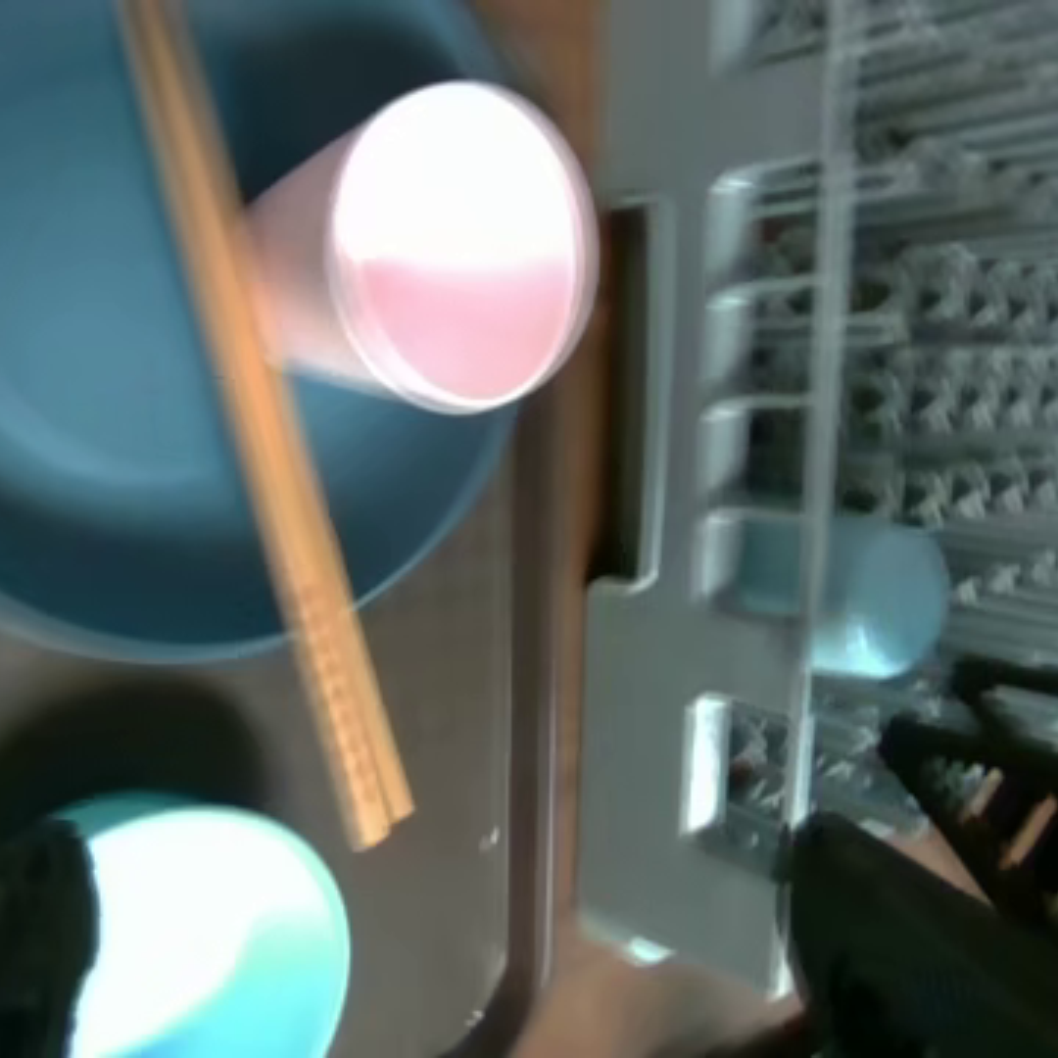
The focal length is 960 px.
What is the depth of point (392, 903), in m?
0.358
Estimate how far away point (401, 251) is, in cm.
23.2
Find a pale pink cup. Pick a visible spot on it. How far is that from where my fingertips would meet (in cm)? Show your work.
Where the fingertips would meet: pixel (420, 868), depth: about 9.5 cm
Pale pink cup: pixel (427, 245), depth: about 23.8 cm
Forward = object depth - fingertip depth = 23.8 - 9.5 = 14.3 cm
Right of the fingertips: about 0.0 cm
Down from the fingertips: about -10.5 cm
Straight-line distance = sqrt(forward^2 + right^2 + down^2) = sqrt(14.3^2 + 0.0^2 + (-10.5)^2) = 17.7 cm
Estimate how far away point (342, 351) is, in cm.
23.8
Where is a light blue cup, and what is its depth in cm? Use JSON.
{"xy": [224, 936], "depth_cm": 30.7}
